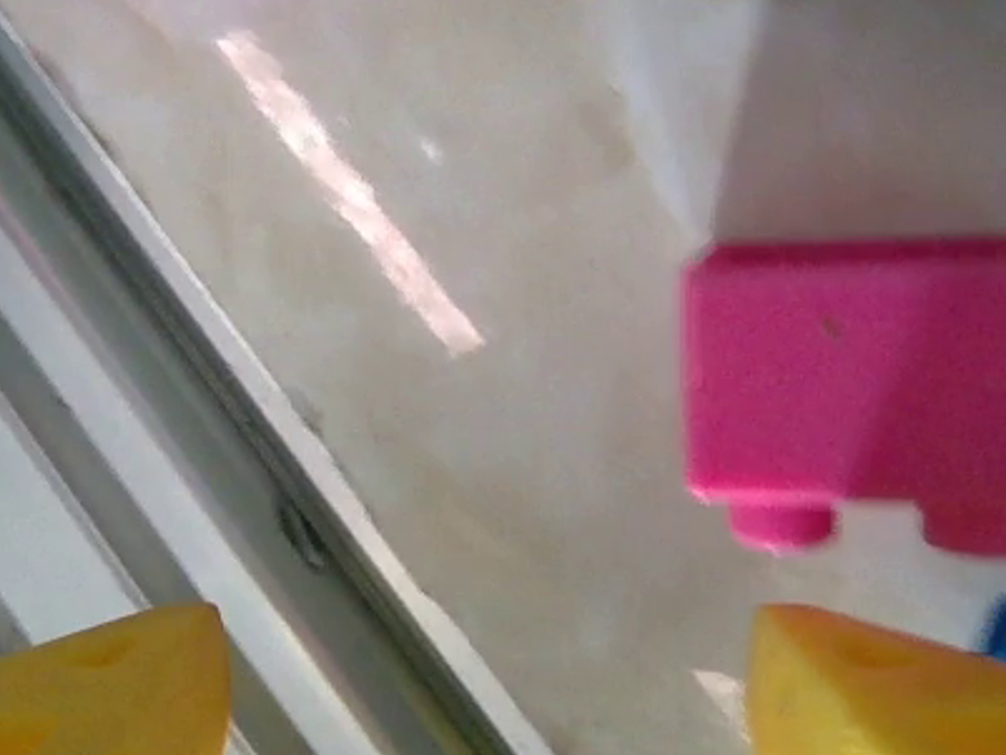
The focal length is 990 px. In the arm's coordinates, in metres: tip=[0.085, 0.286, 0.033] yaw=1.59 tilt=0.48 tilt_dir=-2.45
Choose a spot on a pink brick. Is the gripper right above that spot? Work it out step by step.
Pink brick: pixel (894, 374)
Spot straight below the gripper: (564, 558)
Error right in the picture: about 0.034 m
Error up in the picture: about 0.029 m
Picture right, in the arm's axes = (cos(yaw), sin(yaw)) = (cos(1.59), sin(1.59)) = (-0.019, 1.000)
Picture up, in the arm's axes = (-sin(yaw), cos(yaw)) = (-1.000, -0.019)
Move = error right * picture right + error up * picture up = 0.034 * (-0.019, 1.000) + 0.029 * (-1.000, -0.019) = (-0.030, 0.033) m
Target = tip + move = (0.085, 0.286) + (-0.030, 0.033) = (0.055, 0.319) m
Length of the move = sqrt((-0.030)^2 + 0.033^2) = 0.045 m
Lined up (within 0.02 m)? 0.045 >= 0.02, so no
